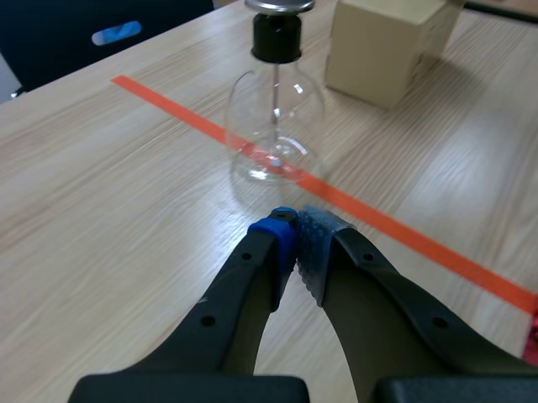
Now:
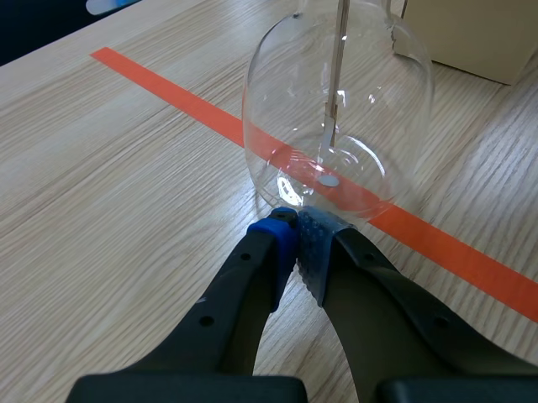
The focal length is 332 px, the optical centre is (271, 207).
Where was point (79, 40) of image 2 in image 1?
[101, 69]
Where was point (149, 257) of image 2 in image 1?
[167, 203]
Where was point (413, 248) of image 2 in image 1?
[321, 197]
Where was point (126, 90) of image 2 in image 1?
[141, 105]
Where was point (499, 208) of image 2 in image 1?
[371, 178]
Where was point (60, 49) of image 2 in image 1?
[88, 75]
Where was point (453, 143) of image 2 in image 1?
[351, 143]
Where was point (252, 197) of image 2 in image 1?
[229, 172]
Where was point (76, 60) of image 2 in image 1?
[101, 83]
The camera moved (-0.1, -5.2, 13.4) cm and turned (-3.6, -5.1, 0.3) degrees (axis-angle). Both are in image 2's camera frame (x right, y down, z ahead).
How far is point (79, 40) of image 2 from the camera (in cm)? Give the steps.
In image 1: (101, 69)
Lens distortion: small
Corrected for the turn = (101, 69) rotated by (3.6, 5.1, -0.3) degrees = (132, 51)
Disparity in x = 132 − 79 = 53 px
Pixels from centre = 132 − 271 = -139 px
Depth = (focal length × move right − pixels from centre × move ahead) ÷ disparity = (332 × (-0.1) − (-139) × 13.4) ÷ 53 = (-33.2 − (-1862.6)) ÷ 53 = 1829.4 ÷ 53 = 34.5 cm
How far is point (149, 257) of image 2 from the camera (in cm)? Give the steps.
In image 1: (167, 203)
Lens distortion: small
Corrected for the turn = (167, 203) rotated by (3.6, 5.1, -0.3) degrees = (198, 183)
Disparity in y = 183 − 257 = -74 px
Pixels from centre = 183 − 207 = -24 px
Depth = (focal length × move down − pixels from centre × move ahead) ÷ disparity = (332 × (-5.2) − (-24) × 13.4) ÷ (-74) = (-1726.4 − (-321.6)) ÷ (-74) = -1404.8 ÷ (-74) = 19.0 cm
